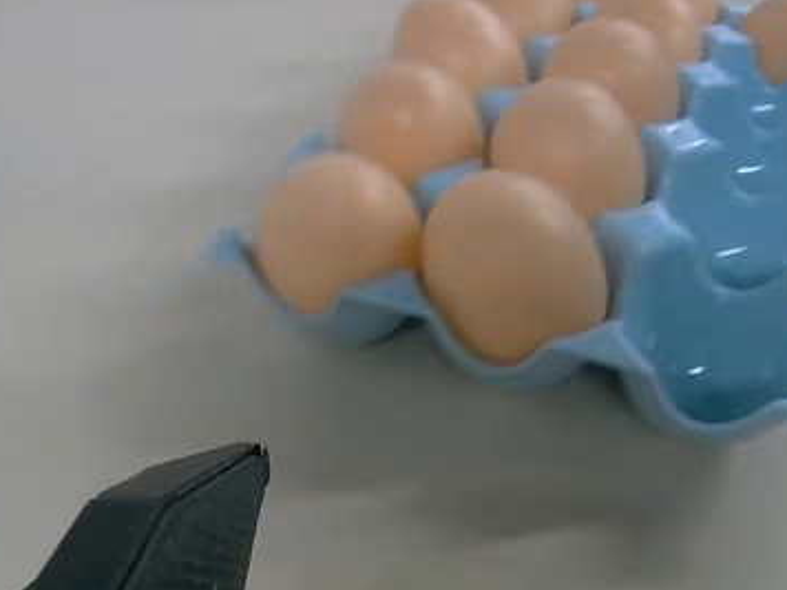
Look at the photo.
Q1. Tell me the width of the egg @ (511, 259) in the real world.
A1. In reality, the egg @ (511, 259) is 1.4 inches wide.

